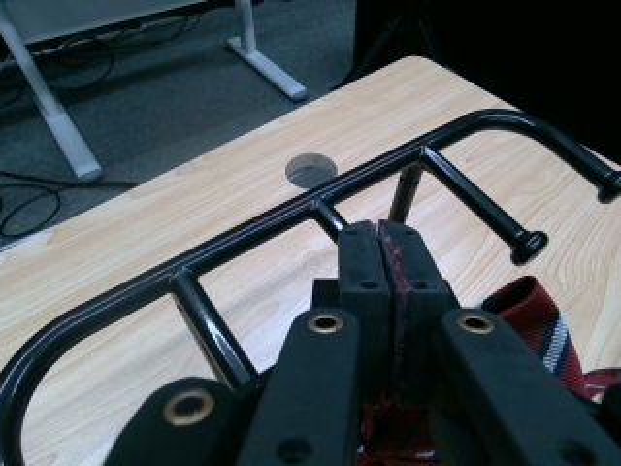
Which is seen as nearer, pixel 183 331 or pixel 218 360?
pixel 218 360

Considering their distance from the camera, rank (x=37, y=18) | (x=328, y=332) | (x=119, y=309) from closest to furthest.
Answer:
(x=328, y=332) < (x=119, y=309) < (x=37, y=18)

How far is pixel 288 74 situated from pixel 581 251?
1.396 m

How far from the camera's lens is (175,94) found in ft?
5.055

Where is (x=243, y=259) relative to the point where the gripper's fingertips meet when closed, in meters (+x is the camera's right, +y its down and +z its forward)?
(-0.069, 0.013, 0.228)

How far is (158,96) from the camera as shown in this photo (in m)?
1.534

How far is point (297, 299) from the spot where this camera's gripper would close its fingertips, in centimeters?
21.2

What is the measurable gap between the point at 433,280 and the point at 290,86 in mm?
1546

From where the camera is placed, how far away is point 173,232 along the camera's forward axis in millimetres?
358

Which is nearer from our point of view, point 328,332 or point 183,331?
point 328,332

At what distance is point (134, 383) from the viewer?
28.1 centimetres

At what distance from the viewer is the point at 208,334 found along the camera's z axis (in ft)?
0.273

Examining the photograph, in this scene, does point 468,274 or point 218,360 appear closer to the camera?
point 218,360

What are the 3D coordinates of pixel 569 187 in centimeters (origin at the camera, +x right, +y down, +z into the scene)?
(25.0, -4.4, 39.1)

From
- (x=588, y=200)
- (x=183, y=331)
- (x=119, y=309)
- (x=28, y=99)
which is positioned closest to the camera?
(x=119, y=309)

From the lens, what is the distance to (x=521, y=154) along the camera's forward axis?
41.8 centimetres

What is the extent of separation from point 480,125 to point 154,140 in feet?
4.543

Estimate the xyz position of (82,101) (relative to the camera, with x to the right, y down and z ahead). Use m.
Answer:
(-0.793, -0.457, 1.508)

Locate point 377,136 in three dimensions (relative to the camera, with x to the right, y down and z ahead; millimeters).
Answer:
(70, -100, 434)

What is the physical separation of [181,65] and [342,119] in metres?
1.421

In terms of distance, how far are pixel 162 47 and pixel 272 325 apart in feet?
5.713

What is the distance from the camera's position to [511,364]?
0.060 meters

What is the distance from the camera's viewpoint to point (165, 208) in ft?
1.224

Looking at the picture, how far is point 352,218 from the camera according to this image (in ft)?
1.209

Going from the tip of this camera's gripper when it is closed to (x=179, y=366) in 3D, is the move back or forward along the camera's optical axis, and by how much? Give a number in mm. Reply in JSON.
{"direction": "forward", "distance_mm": 175}

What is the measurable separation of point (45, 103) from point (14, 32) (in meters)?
0.208

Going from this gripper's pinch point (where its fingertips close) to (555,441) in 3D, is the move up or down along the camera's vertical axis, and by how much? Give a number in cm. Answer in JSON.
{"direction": "down", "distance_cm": 1.7}
